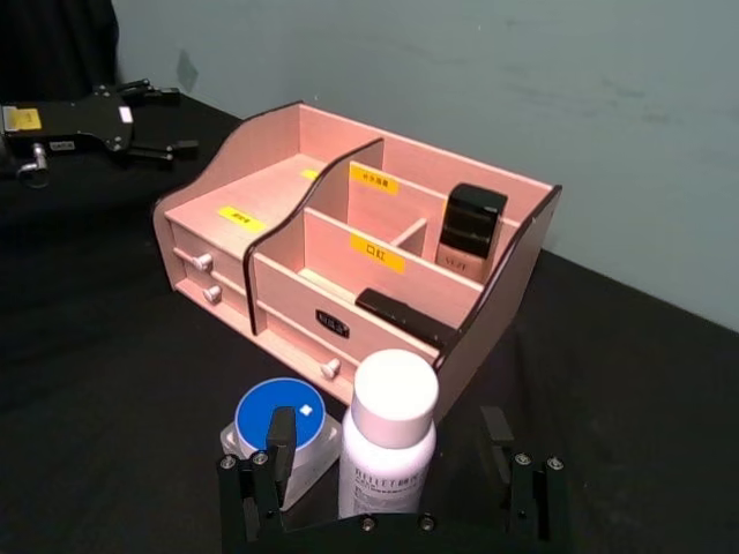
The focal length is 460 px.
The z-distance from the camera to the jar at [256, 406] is 277 mm.
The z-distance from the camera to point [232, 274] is 373 mm.
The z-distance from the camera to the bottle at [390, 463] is 191 mm.
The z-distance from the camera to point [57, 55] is 894 mm.
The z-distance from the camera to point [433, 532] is 101 mm.
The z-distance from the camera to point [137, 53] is 924 mm.
